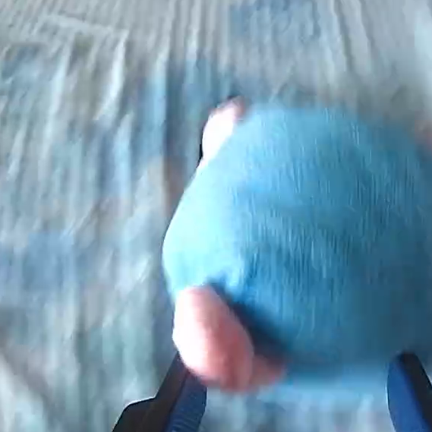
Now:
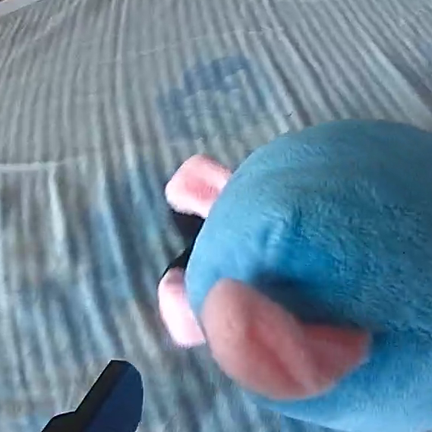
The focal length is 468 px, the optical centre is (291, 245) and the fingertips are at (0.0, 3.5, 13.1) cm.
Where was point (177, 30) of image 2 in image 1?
out of view
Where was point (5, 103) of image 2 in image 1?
out of view
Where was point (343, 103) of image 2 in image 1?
[386, 55]
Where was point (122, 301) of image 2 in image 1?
[152, 155]
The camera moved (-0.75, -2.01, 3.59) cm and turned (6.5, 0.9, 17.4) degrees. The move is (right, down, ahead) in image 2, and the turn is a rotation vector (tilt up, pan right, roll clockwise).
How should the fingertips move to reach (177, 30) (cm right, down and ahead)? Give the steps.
Same point in image 1: out of view, so can't triangulate
Depth by eye ≈ 28.4 cm
Right of the camera ≈ -7.7 cm
Down from the camera ≈ -14.4 cm
Offset = (right, down, depth) - fingertips = (-7.7, -14.4, 28.4) - (0.0, 3.5, 13.1) = (-7.7, -17.9, 15.3) cm
Between the fingers? no
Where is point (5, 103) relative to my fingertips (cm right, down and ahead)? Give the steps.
Same point in image 1: out of view, so can't triangulate
Depth by eye ≈ 25.0 cm
Right of the camera ≈ -18.4 cm
Down from the camera ≈ -9.1 cm
Offset = (right, down, depth) - fingertips = (-18.4, -9.1, 25.0) - (0.0, 3.5, 13.1) = (-18.4, -12.6, 11.9) cm
Between the fingers? no
